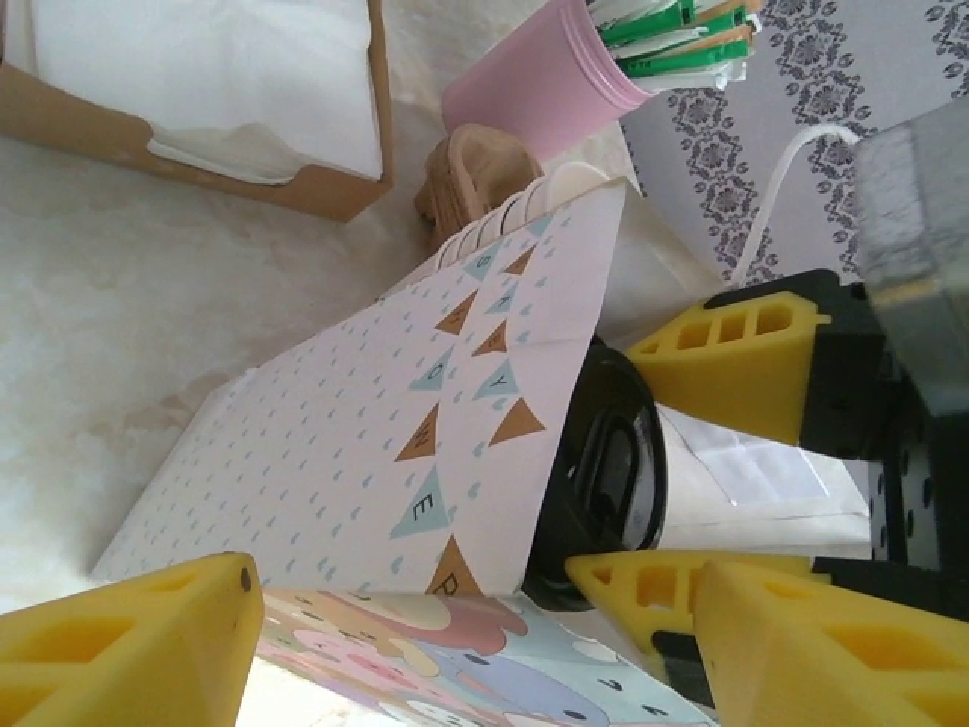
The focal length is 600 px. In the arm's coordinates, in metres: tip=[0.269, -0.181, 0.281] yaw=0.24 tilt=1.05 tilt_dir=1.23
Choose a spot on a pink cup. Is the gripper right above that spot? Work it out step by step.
Pink cup: at (550, 84)
Where the gripper would land: (444, 586)
Error right in the image ≈ 0.209 m
Error up in the image ≈ 0.362 m
Image right, in the arm's axes = (cos(yaw), sin(yaw)) = (cos(0.24), sin(0.24)) = (0.971, 0.238)
Image up, in the arm's axes = (-sin(yaw), cos(yaw)) = (-0.238, 0.971)
Move = error right × image right + error up × image up = 0.209 × (0.971, 0.238) + 0.362 × (-0.238, 0.971) = (0.117, 0.401) m
Target = tip + move = (0.269, -0.181) + (0.117, 0.401) = (0.386, 0.220) m
Length of the move = √(0.117² + 0.401²) = 0.418 m
Lined up (within 0.02 m)? 0.418 ≥ 0.02, so no
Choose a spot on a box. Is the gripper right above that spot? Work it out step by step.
Box: at (41, 114)
Where the gripper would land: (444, 586)
Error right in the image ≈ -0.070 m
Error up in the image ≈ 0.209 m
Image right, in the arm's axes = (cos(yaw), sin(yaw)) = (cos(0.24), sin(0.24)) = (0.971, 0.238)
Image up, in the arm's axes = (-sin(yaw), cos(yaw)) = (-0.238, 0.971)
Move = error right × image right + error up × image up = -0.070 × (0.971, 0.238) + 0.209 × (-0.238, 0.971) = (-0.118, 0.186) m
Target = tip + move = (0.269, -0.181) + (-0.118, 0.186) = (0.151, 0.005) m
Length of the move = √((-0.118)² + 0.186²) = 0.220 m
Lined up (within 0.02 m)? 0.220 ≥ 0.02, so no
